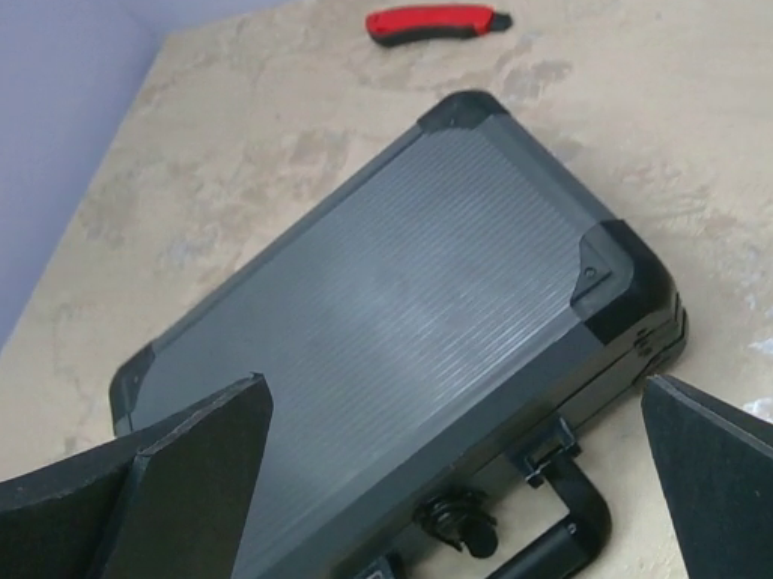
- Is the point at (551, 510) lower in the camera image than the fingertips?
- Yes.
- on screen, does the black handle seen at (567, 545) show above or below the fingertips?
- In the shot, the black handle seen at (567, 545) is below the fingertips.
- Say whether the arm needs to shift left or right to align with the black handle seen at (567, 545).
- Should be right.
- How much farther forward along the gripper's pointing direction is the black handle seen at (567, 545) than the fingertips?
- Around 2.2in forward.
